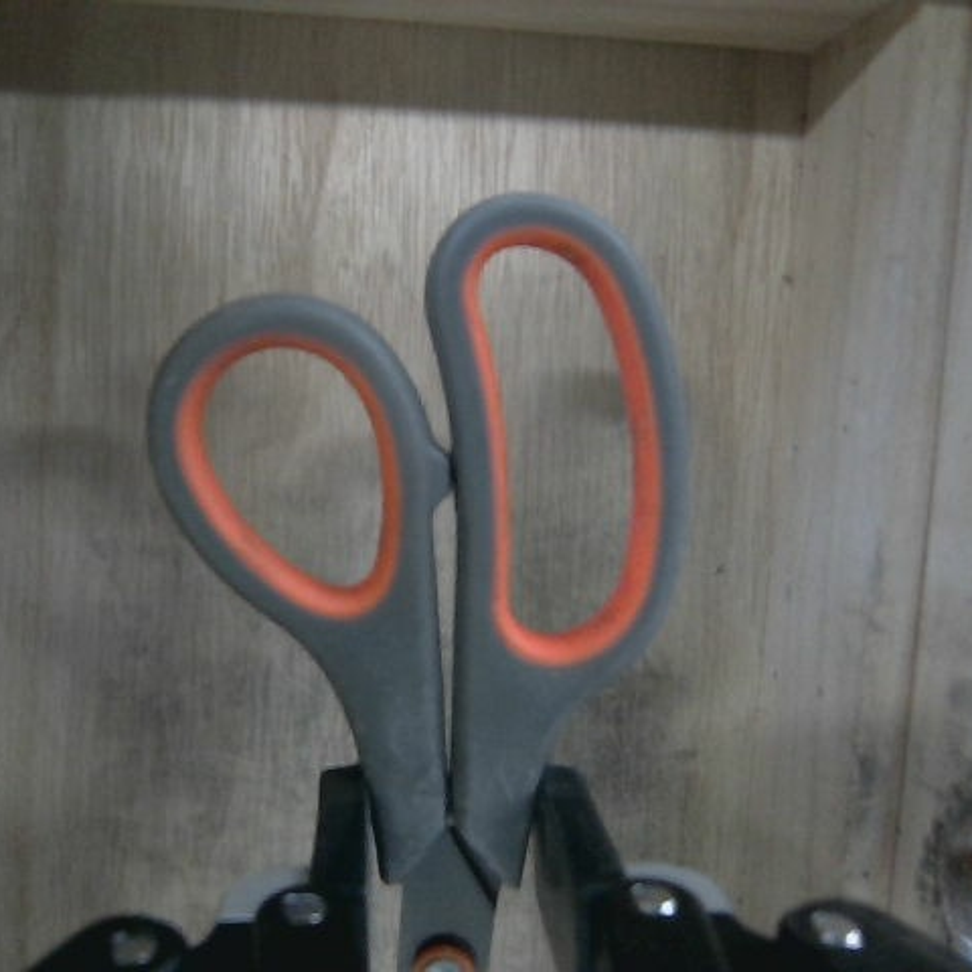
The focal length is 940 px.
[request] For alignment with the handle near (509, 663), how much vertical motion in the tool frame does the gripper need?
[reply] 1.3in up
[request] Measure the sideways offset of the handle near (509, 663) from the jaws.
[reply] 0.3in to the right
